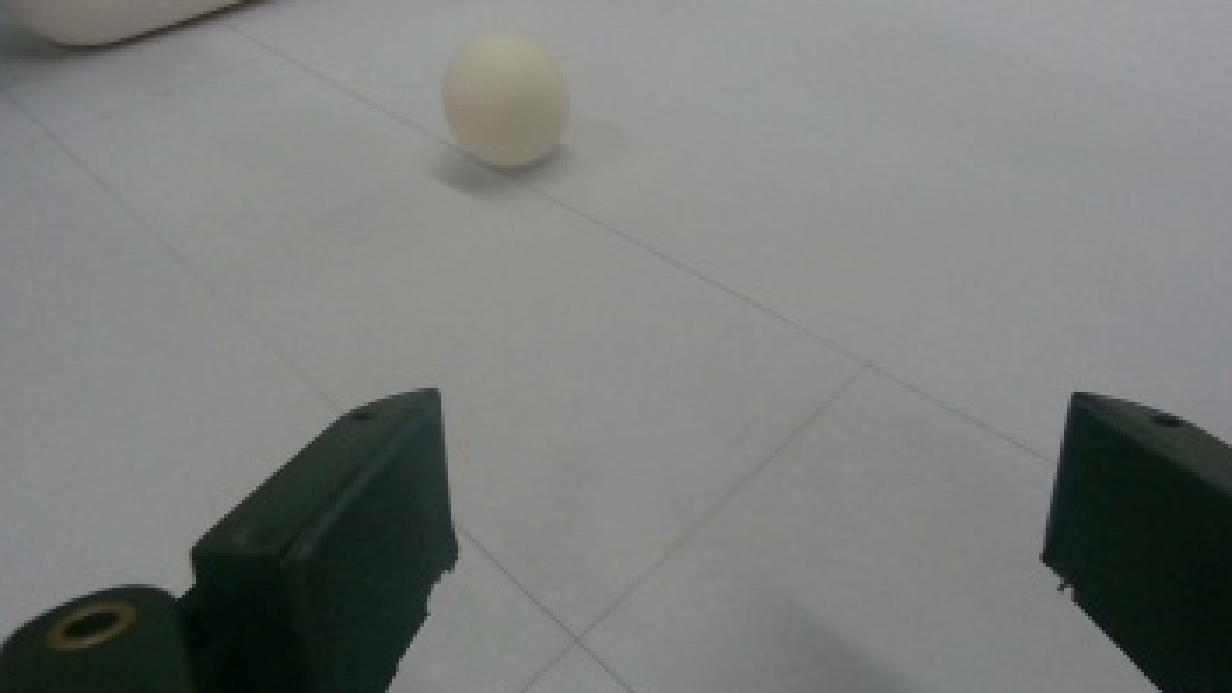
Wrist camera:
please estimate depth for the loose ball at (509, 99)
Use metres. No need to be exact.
0.23
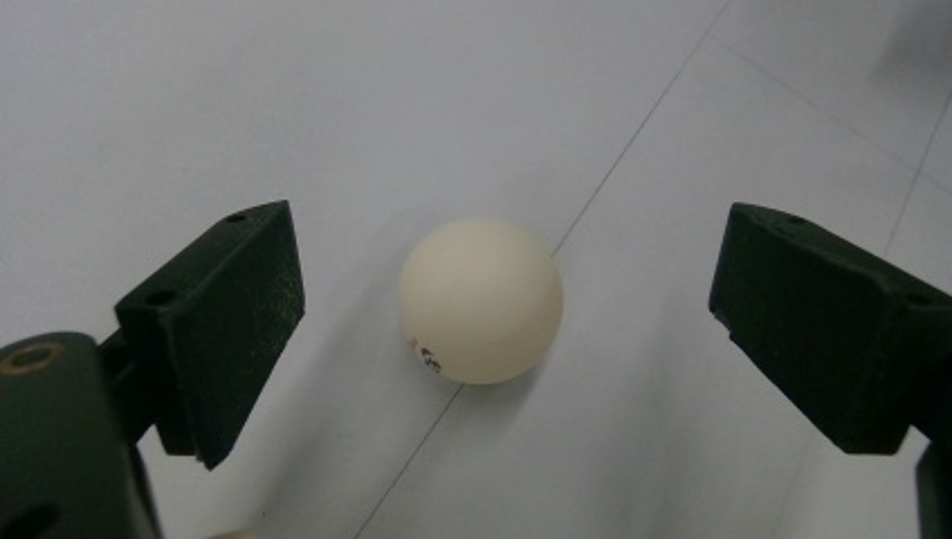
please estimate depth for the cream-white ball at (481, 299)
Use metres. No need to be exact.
0.10
